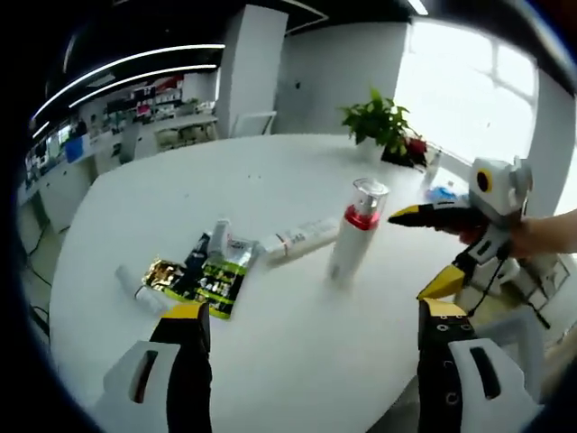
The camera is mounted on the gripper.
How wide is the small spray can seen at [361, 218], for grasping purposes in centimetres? around 4.2 cm
